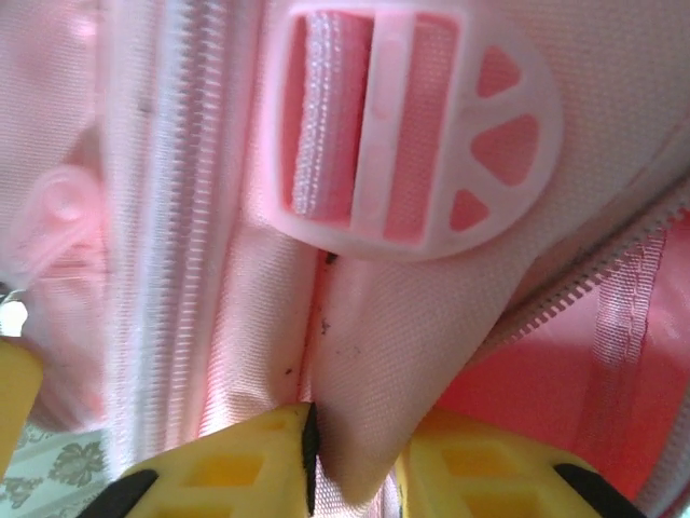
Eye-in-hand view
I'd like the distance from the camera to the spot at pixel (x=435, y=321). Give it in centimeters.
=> It's 7.1 cm away.
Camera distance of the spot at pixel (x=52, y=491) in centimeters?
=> It's 56.7 cm away.
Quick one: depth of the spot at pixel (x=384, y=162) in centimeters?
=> About 7.0 cm.
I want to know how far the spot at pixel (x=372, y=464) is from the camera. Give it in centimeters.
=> That's 8.0 cm.
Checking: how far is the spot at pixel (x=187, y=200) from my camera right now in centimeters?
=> About 8.1 cm from the camera.
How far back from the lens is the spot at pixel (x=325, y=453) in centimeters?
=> Around 8.7 cm.
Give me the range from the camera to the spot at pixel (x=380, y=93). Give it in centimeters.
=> The camera is 6.6 cm from the spot at pixel (x=380, y=93).
